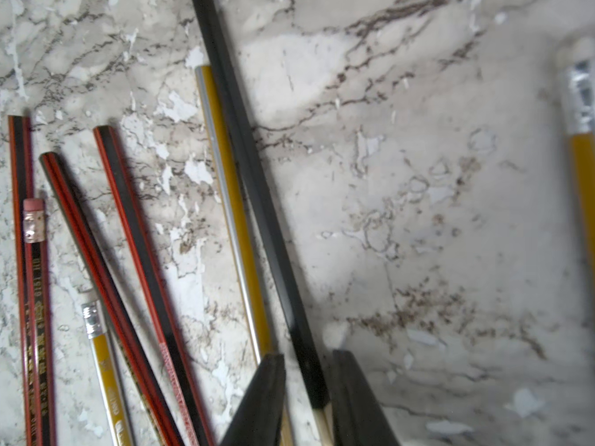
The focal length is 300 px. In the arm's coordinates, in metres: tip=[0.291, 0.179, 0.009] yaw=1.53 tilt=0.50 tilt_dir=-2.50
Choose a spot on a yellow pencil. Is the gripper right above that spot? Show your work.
Yellow pencil: pixel (587, 128)
Where the gripper would land: (304, 366)
Gap right in the image ≈ 0.067 m
Gap up in the image ≈ 0.069 m
Image right, in the arm's axes = (cos(yaw), sin(yaw)) = (cos(1.53), sin(1.53)) = (0.041, 0.999)
Image up, in the arm's axes = (-sin(yaw), cos(yaw)) = (-0.999, 0.041)
Move = gap right · image right + gap up · image up = 0.067 · (0.041, 0.999) + 0.069 · (-0.999, 0.041) = (-0.066, 0.070) m
Goal = tip + move = (0.291, 0.179) + (-0.066, 0.070) = (0.225, 0.249) m
Distance to move = √((-0.066)² + 0.070²) = 0.096 m
Lined up (within 0.02 m)? 0.096 ≥ 0.02, so no
